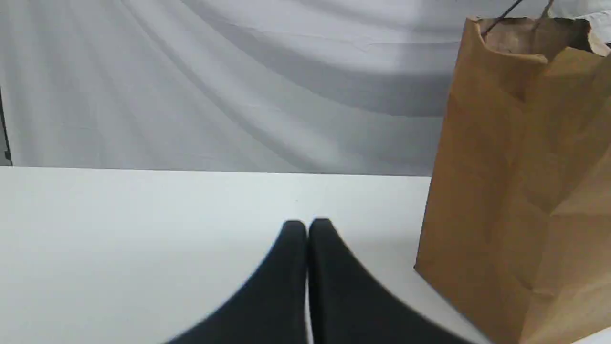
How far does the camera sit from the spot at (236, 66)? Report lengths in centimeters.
The camera is 118.4 cm from the spot at (236, 66).

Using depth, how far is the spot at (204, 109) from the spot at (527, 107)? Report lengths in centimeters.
Just about 98.2 cm.

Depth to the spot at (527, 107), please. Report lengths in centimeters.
Roughly 31.8 cm.

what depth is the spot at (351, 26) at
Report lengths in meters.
Estimated at 1.169 m.

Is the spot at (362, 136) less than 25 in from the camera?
No

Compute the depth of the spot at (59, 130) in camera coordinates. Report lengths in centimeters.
I'd estimate 118.4 cm.

